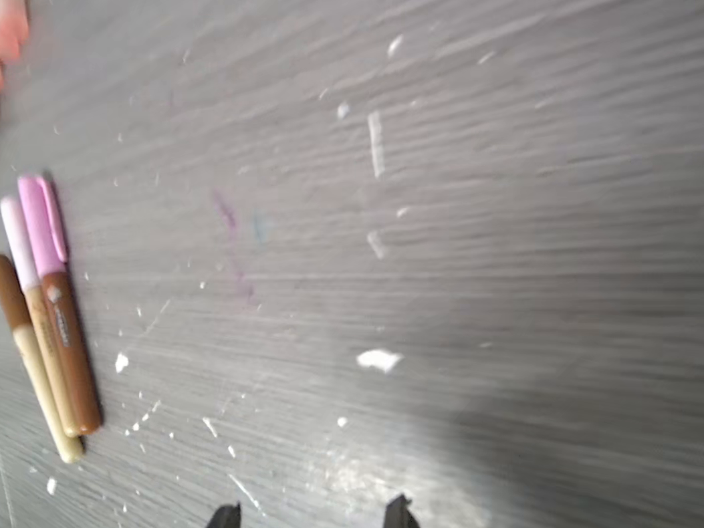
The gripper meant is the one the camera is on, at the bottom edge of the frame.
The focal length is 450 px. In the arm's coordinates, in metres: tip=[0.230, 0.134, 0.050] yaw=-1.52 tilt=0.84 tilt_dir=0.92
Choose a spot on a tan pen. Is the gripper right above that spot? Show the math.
Tan pen: at (1, 268)
Spot straight below the gripper: (398, 471)
Error right in the image ~ -0.262 m
Error up in the image ~ 0.059 m
Image right, in the arm's axes = (cos(yaw), sin(yaw)) = (cos(-1.52), sin(-1.52)) = (0.051, -0.999)
Image up, in the arm's axes = (-sin(yaw), cos(yaw)) = (0.999, 0.051)
Move = error right * image right + error up * image up = -0.262 * (0.051, -0.999) + 0.059 * (0.999, 0.051) = (0.046, 0.265) m
New position = tip + move = (0.230, 0.134) + (0.046, 0.265) = (0.276, 0.399) m
Length of the move = sqrt(0.046**2 + 0.265**2) = 0.269 m
Lined up (within 0.02 m)? 0.269 >= 0.02, so no
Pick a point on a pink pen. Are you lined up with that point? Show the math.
Pink pen: at (41, 212)
Spot straight below the gripper: (398, 471)
Error right in the image ~ -0.207 m
Error up in the image ~ 0.087 m
Image right, in the arm's axes = (cos(yaw), sin(yaw)) = (cos(-1.52), sin(-1.52)) = (0.051, -0.999)
Image up, in the arm's axes = (-sin(yaw), cos(yaw)) = (0.999, 0.051)
Move = error right * image right + error up * image up = -0.207 * (0.051, -0.999) + 0.087 * (0.999, 0.051) = (0.076, 0.211) m
New position = tip + move = (0.230, 0.134) + (0.076, 0.211) = (0.306, 0.345) m
Length of the move = sqrt(0.076**2 + 0.211**2) = 0.224 m
Lined up (within 0.02 m)? 0.224 >= 0.02, so no
